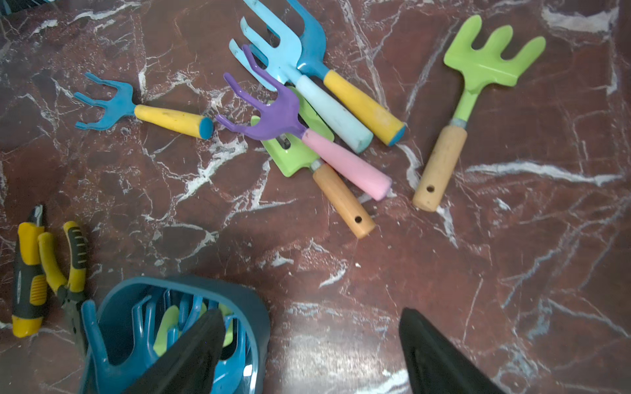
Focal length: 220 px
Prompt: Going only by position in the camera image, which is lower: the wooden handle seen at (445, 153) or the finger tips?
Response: the finger tips

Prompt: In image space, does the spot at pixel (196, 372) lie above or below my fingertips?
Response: below

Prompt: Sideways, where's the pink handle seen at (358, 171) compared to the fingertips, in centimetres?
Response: right: 4.7 centimeters

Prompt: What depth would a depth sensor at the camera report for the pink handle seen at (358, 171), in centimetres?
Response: roughly 22.4 centimeters

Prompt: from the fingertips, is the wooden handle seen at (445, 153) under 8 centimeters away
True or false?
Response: false

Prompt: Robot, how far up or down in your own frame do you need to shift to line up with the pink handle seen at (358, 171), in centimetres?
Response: up: 0.7 centimeters

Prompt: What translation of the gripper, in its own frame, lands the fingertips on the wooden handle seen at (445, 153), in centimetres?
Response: right: 12.9 centimeters, up: 2.5 centimeters, forward: 14.6 centimeters

